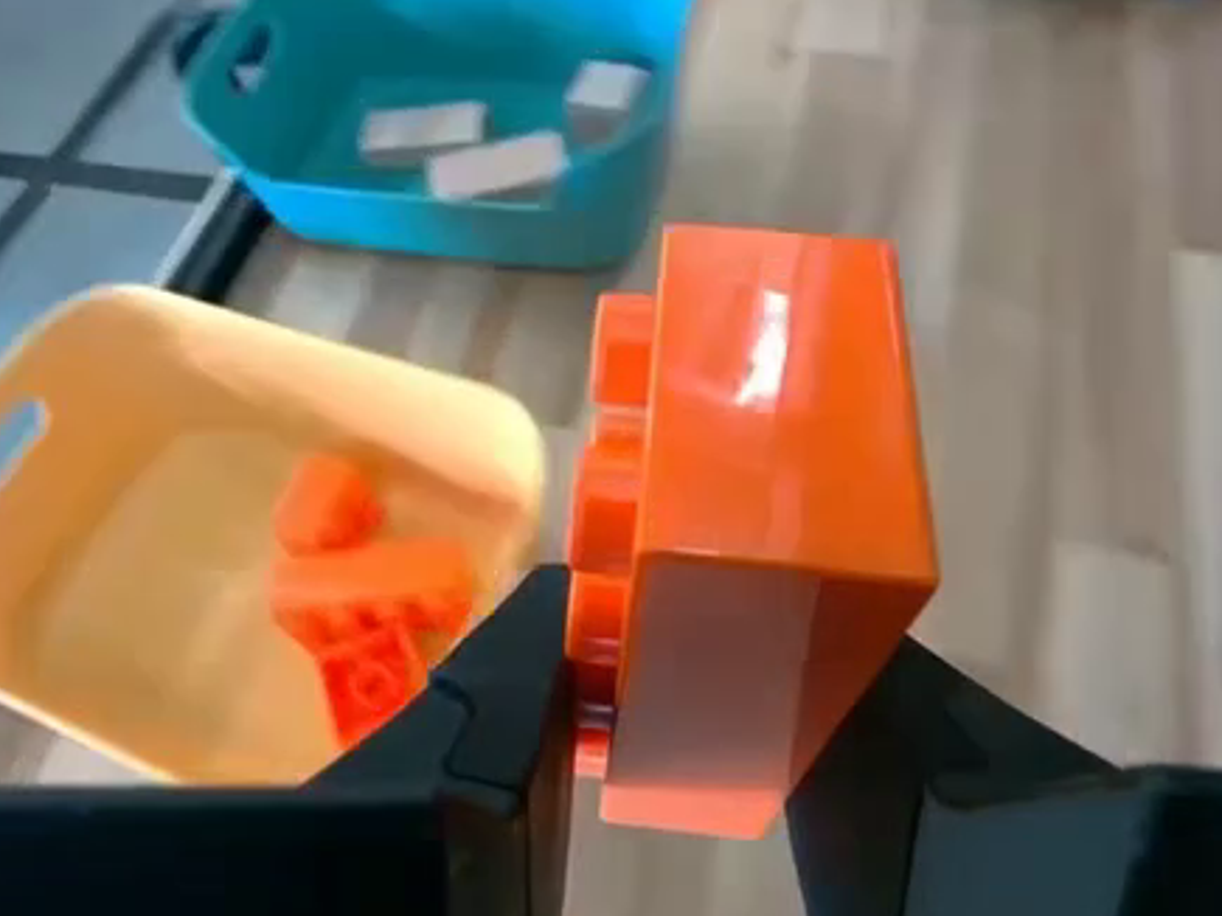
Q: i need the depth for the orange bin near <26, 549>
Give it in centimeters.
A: 33.5 cm
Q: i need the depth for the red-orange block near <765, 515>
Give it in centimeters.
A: 6.4 cm
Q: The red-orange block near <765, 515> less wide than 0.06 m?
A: Yes
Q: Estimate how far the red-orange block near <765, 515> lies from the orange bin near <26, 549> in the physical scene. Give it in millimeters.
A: 352 mm
